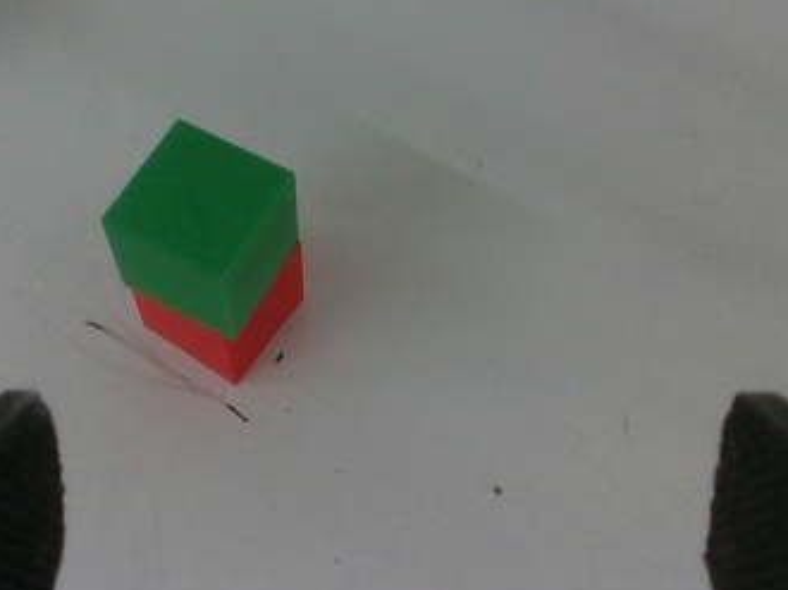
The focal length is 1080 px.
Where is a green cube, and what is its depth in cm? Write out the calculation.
Location: (199, 223)
Edge pixels: (126, 187), (279, 265)
Size in pixels = sqrt((279 - 126)^2 + (265 - 187)^2) = 172 px
Actual size ≈ 6.6 cm
Distance from the camera = focal length * actual size / size in pixels = 1080 * 6.6 / 172 = 41.4 cm
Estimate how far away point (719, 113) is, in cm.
53.2
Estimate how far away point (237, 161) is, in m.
0.39
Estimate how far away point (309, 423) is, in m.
0.44
